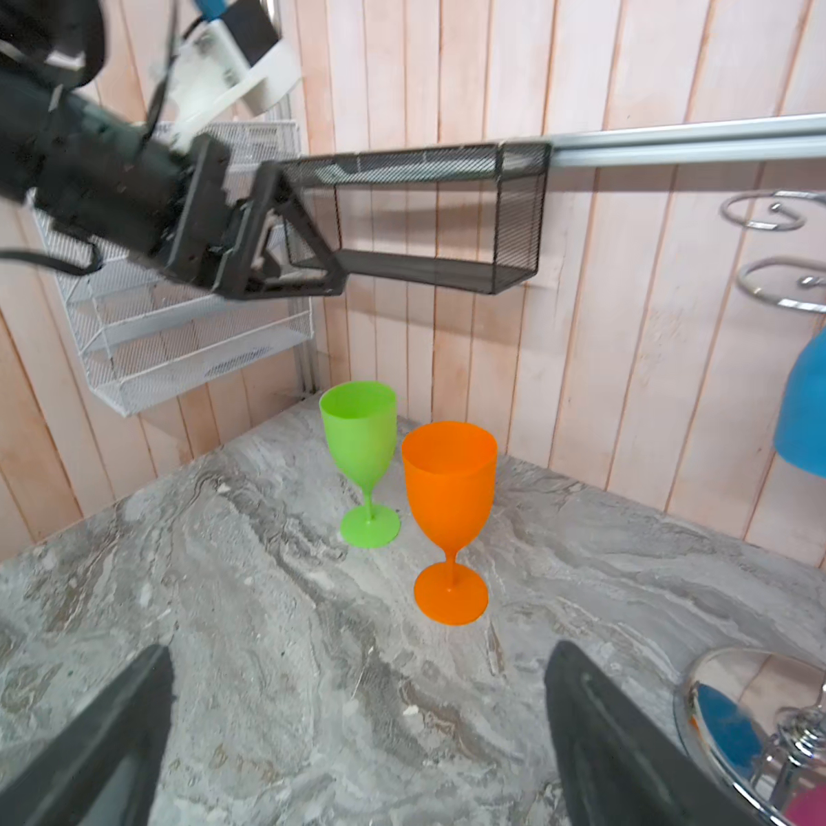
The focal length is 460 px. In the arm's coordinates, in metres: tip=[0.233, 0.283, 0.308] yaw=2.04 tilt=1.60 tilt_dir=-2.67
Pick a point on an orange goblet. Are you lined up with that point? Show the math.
Orange goblet: pixel (451, 451)
Where the gripper would land if lowered straight down: below the picture
Offset right in the picture ≈ 0.082 m
Offset up in the picture ≈ 0.319 m
Picture right, in the arm's axes = (cos(yaw), sin(yaw)) = (cos(2.04), sin(2.04)) = (-0.452, 0.892)
Picture up, in the arm's axes = (-sin(yaw), cos(yaw)) = (-0.892, -0.452)
Move = offset right · picture right + offset up · picture up = 0.082 · (-0.452, 0.892) + 0.319 · (-0.892, -0.452) = (-0.322, -0.071) m
Target = tip + move = (0.233, 0.283) + (-0.322, -0.071) = (-0.089, 0.212) m
Distance to move = √((-0.322)² + (-0.071)²) = 0.330 m
Lined up (within 0.02 m)? 0.330 ≥ 0.02, so no
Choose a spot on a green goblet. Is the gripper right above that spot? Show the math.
Green goblet: pixel (369, 420)
Where the gripper would land if lowered straight down: below the picture
Offset right in the picture ≈ 0.006 m
Offset up in the picture ≈ 0.346 m
Picture right, in the arm's axes = (cos(yaw), sin(yaw)) = (cos(2.04), sin(2.04)) = (-0.452, 0.892)
Picture up, in the arm's axes = (-sin(yaw), cos(yaw)) = (-0.892, -0.452)
Move = offset right · picture right + offset up · picture up = 0.006 · (-0.452, 0.892) + 0.346 · (-0.892, -0.452) = (-0.311, -0.151) m
Target = tip + move = (0.233, 0.283) + (-0.311, -0.151) = (-0.078, 0.132) m
Distance to move = √((-0.311)² + (-0.151)²) = 0.346 m
Lined up (within 0.02 m)? 0.346 ≥ 0.02, so no
